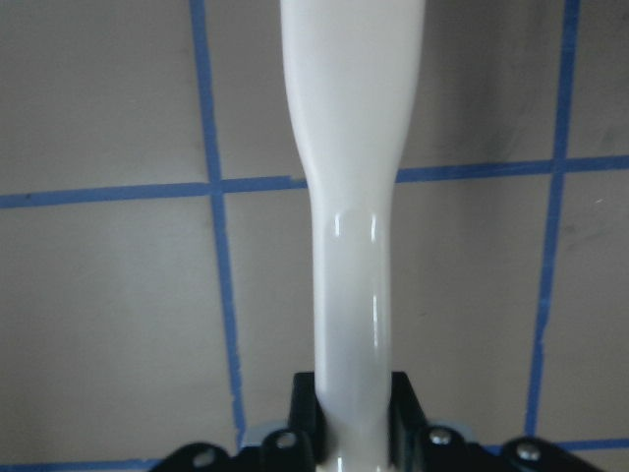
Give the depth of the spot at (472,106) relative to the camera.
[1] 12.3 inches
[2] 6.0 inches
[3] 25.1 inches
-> [1] 12.3 inches
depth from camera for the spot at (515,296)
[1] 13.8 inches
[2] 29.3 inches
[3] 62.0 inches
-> [1] 13.8 inches
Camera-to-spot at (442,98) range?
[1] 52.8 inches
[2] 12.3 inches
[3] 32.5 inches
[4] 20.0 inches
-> [2] 12.3 inches
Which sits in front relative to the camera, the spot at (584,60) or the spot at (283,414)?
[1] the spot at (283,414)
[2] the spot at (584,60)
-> [2] the spot at (584,60)
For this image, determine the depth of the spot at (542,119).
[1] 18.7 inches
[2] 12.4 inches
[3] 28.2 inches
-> [2] 12.4 inches
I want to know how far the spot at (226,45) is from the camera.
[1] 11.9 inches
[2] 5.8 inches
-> [1] 11.9 inches
